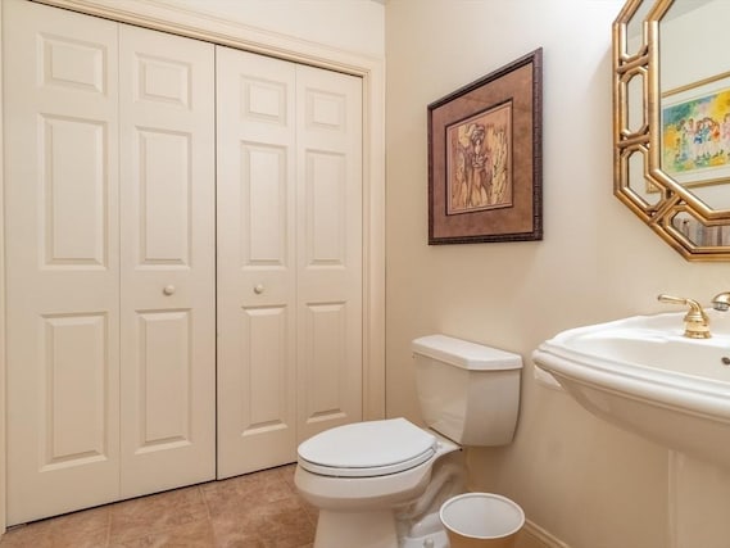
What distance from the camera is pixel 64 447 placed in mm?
1759

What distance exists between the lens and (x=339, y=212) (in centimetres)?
225

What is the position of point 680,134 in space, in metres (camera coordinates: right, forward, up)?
(0.75, 1.05, 0.33)

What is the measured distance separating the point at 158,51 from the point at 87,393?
4.54 feet

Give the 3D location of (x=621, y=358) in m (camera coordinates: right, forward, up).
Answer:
(0.56, 0.97, -0.18)

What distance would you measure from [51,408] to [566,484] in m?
1.82

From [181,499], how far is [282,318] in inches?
32.8

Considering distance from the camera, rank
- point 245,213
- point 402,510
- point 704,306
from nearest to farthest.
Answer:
point 704,306 → point 402,510 → point 245,213

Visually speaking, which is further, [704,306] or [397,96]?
[397,96]

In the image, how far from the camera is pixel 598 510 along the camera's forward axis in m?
1.24

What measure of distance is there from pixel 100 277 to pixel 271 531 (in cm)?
115

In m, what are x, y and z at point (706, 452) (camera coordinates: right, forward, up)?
(0.51, 0.66, -0.27)

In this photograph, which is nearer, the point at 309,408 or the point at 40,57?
the point at 40,57

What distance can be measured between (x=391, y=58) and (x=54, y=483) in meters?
2.30

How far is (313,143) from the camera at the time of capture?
7.15ft

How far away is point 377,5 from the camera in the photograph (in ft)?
7.44

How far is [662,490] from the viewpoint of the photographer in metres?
1.08

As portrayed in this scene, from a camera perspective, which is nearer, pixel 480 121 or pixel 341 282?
pixel 480 121

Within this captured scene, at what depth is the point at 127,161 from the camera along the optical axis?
6.01 feet

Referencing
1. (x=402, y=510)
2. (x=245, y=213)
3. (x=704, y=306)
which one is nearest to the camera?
(x=704, y=306)

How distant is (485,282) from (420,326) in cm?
48

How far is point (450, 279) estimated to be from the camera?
1.82 metres

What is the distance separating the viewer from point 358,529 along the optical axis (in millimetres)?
1315
